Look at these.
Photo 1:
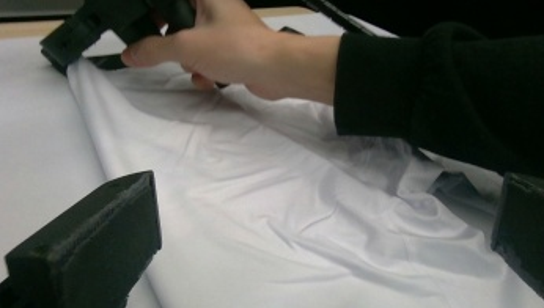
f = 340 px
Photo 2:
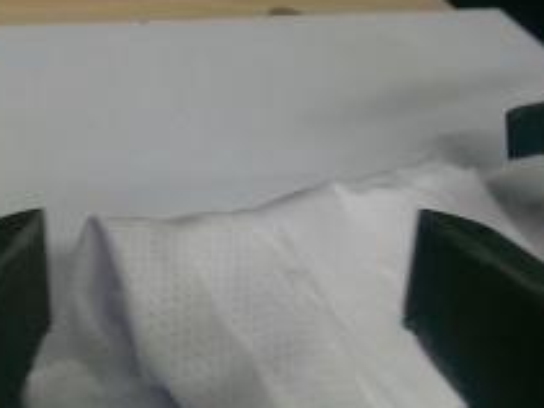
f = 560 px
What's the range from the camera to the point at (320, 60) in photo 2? 31.9 cm
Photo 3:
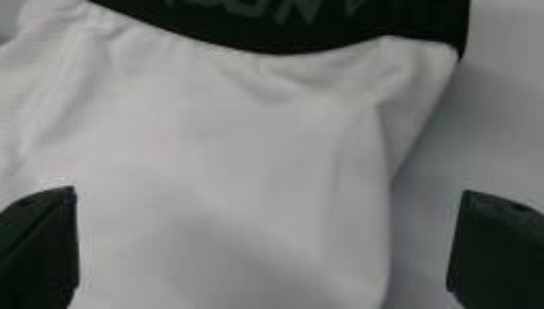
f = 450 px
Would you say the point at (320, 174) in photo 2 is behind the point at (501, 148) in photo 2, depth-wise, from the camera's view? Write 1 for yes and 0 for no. 0
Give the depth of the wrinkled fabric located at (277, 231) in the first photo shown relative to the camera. 20.5 cm
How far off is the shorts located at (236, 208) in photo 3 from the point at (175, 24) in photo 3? 6.8 cm
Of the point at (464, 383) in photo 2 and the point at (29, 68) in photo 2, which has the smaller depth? the point at (464, 383) in photo 2
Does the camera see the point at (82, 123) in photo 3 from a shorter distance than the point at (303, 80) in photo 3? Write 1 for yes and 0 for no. 0
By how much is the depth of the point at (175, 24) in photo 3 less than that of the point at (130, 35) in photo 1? 11.3 cm
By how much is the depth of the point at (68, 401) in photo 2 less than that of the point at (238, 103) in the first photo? 19.0 cm
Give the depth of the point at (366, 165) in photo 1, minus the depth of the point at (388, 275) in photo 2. 5.2 cm
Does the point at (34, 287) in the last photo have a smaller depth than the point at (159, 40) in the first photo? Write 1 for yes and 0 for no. 1
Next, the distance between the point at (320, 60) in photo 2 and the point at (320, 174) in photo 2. 10.1 cm
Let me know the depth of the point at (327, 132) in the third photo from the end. 30.8 cm
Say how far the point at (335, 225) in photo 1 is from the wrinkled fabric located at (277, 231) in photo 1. 4.0 cm
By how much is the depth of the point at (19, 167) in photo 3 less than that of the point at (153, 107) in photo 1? 12.2 cm
